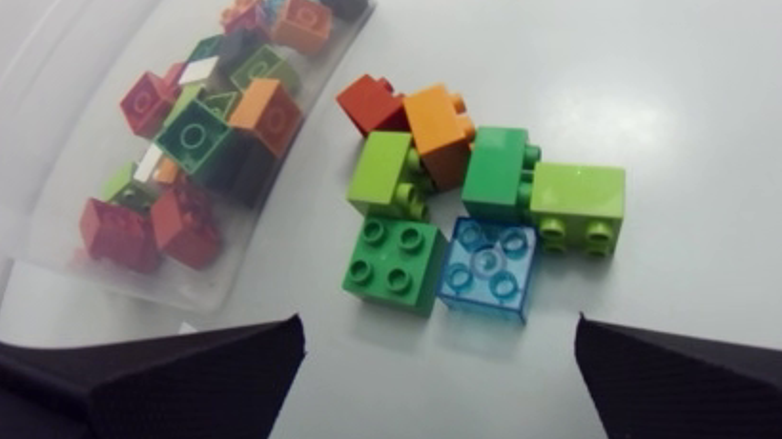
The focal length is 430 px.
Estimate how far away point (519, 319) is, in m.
0.149
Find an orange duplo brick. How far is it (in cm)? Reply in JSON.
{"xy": [441, 126], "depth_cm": 16.5}
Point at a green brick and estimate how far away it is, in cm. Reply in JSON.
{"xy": [393, 268], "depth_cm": 15.4}
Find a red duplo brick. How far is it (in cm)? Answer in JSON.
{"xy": [372, 105], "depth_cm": 18.0}
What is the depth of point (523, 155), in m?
0.149
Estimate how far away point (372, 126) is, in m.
0.175
